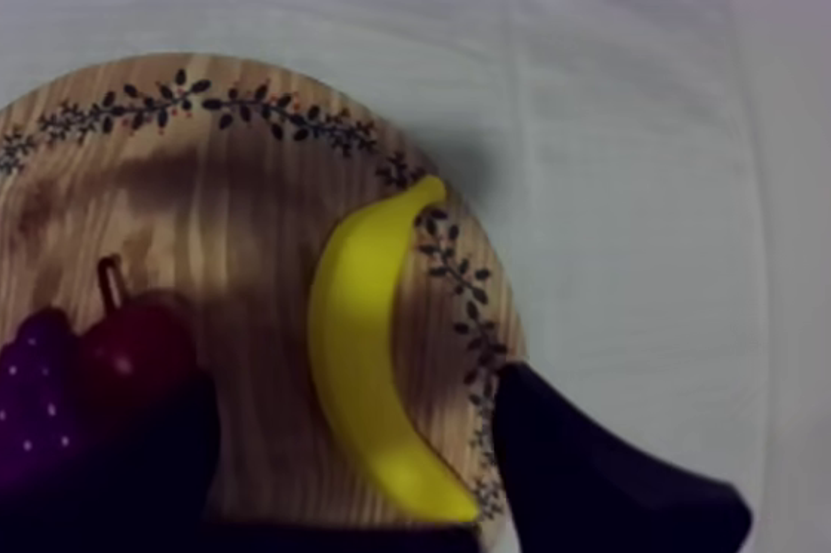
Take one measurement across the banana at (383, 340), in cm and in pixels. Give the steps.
Real size ≈ 12.2 cm
Edges: (370, 205), (401, 509)
Size in the image = √((401 − 370)² + (509 − 205)²) = 306 px
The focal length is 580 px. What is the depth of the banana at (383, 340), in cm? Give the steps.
Distance from the camera = focal length × real size / size in the image = 580 × 12.2 / 306 = 23.1 cm
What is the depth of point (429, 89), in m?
0.262
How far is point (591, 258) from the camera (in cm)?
28.1
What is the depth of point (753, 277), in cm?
31.7
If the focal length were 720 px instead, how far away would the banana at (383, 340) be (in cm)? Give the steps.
Distance from the camera = focal length × real size / size in the image = 720 × 12.2 / 306 = 28.7 cm
